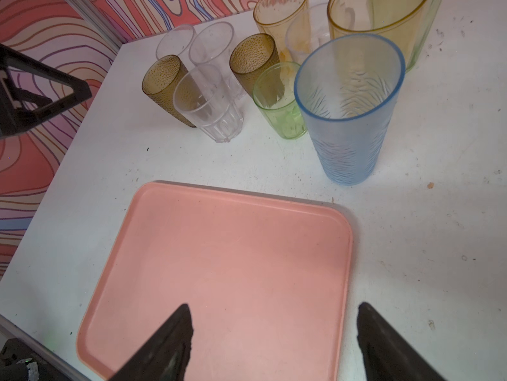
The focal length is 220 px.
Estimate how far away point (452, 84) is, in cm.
28.0
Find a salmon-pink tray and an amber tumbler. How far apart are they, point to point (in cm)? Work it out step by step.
Salmon-pink tray: at (249, 257), depth: about 29.1 cm
Amber tumbler: at (254, 55), depth: about 35.1 cm
Difference in the image plane: about 29.1 cm
Depth difference = 35.1 - 29.1 = 6.0 cm
Distance = sqrt(difference in the image plane^2 + depth difference^2) = sqrt(29.1^2 + 6.0^2) = 29.7 cm
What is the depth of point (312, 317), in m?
0.241
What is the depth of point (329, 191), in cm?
28.7
